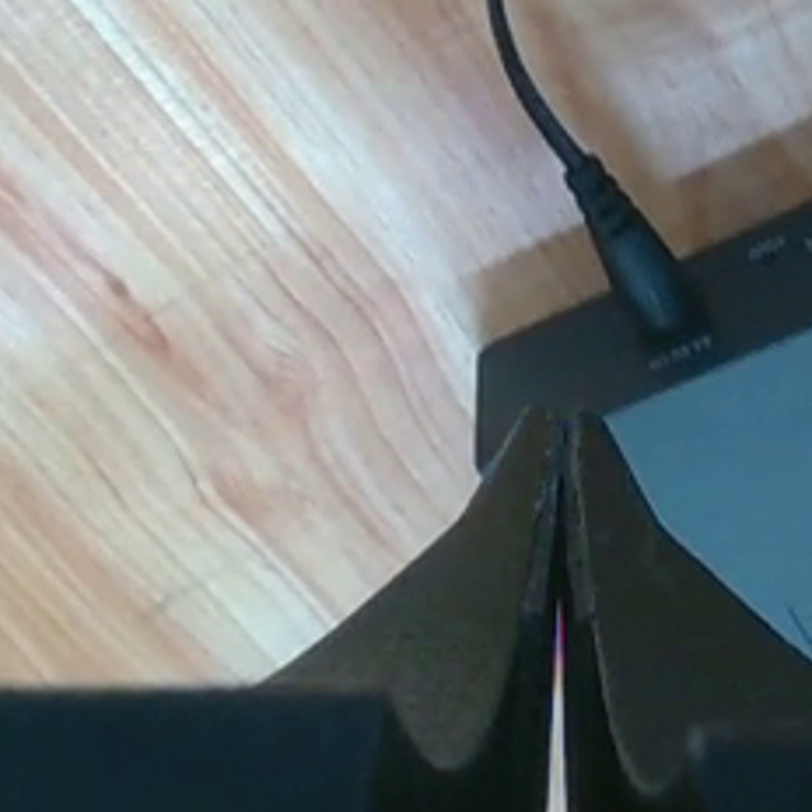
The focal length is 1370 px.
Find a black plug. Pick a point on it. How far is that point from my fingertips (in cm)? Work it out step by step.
Where the fingertips would meet: pixel (559, 450), depth: about 14.9 cm
Black plug: pixel (642, 267), depth: about 16.4 cm
Ahead = object depth - fingertip depth = 16.4 - 14.9 = 1.5 cm
Right of the fingertips: about 1.0 cm
Down from the fingertips: about -2.0 cm
Straight-line distance = sqrt(ahead^2 + right^2 + down^2) = sqrt(1.5^2 + 1.0^2 + (-2.0)^2) = 2.7 cm
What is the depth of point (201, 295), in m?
0.184
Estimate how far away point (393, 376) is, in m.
0.193
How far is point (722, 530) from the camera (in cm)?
17.7
